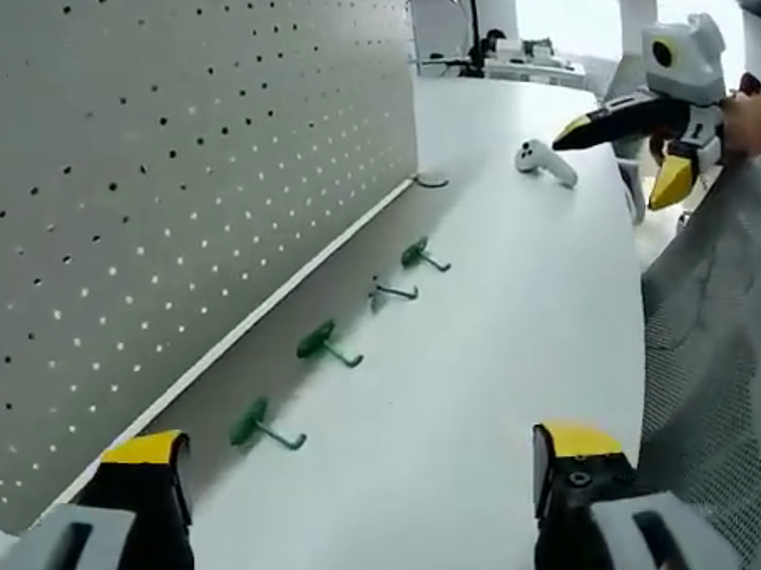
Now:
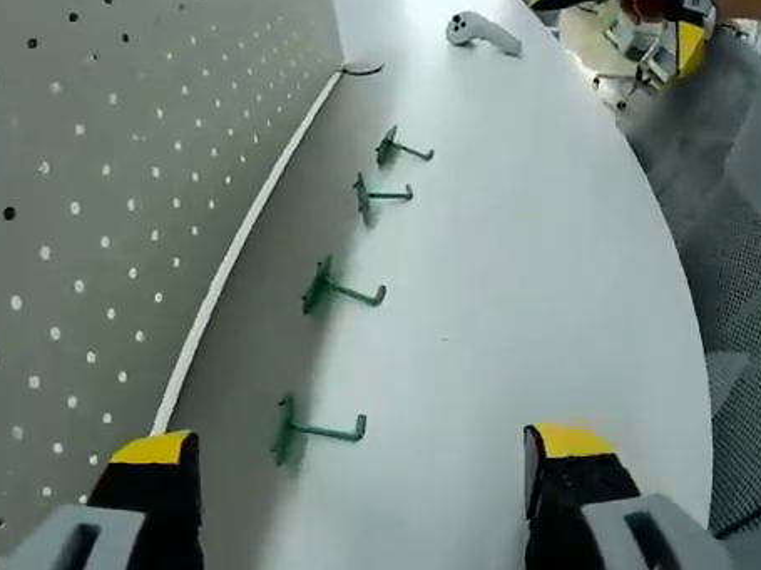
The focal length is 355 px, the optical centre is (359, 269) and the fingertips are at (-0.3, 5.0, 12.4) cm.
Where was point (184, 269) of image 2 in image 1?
[208, 317]
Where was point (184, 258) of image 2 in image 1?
[211, 309]
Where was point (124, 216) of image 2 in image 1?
[172, 267]
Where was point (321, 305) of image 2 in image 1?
[313, 356]
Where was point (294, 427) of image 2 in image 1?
[256, 424]
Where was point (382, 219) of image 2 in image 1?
[385, 309]
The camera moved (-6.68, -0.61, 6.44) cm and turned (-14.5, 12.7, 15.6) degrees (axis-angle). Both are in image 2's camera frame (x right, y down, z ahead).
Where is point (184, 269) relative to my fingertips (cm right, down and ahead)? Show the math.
Same point in image 1: (208, 317)
Lens distortion: too large to triangulate
Depth by eye ≈ 20.7 cm
Right of the camera ≈ -11.2 cm
Down from the camera ≈ 0.0 cm
From the fingertips = (right, down, depth) - fingertips = (-11.2, 0.0, 20.7) - (-0.3, 5.0, 12.4) = (-10.9, -5.0, 8.3) cm
If I closed now, would that point be between the fingertips? no
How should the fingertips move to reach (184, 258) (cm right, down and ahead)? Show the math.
Same point in image 1: (211, 309)
Lens distortion: too large to triangulate
Depth by eye ≈ 20.7 cm
Right of the camera ≈ -11.2 cm
Down from the camera ≈ -0.7 cm
From the fingertips = (right, down, depth) - fingertips = (-11.2, -0.7, 20.7) - (-0.3, 5.0, 12.4) = (-10.9, -5.7, 8.3) cm
If I closed now, would that point be between the fingertips? no
